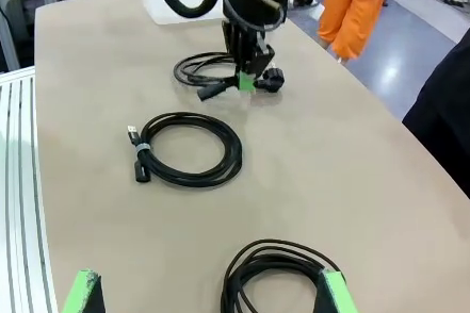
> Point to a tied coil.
230,157
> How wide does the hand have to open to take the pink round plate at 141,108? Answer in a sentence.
I can't tell, because I don't see any pink round plate.
